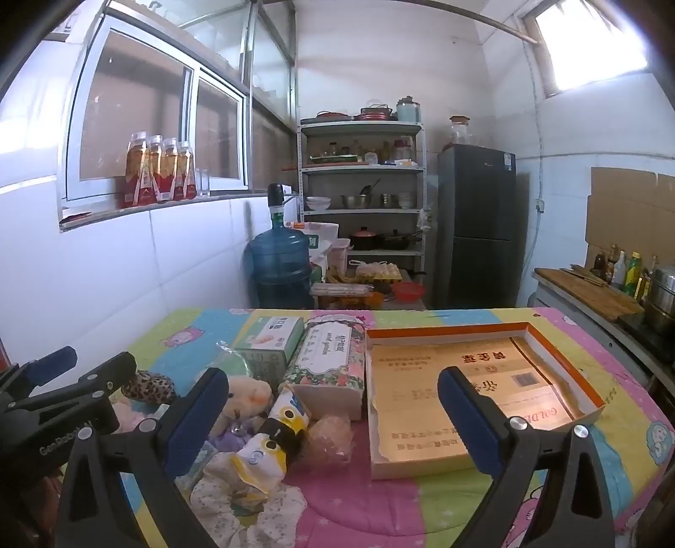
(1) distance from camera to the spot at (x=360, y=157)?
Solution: roughly 2028 millimeters
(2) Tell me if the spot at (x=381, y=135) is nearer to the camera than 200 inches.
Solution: yes
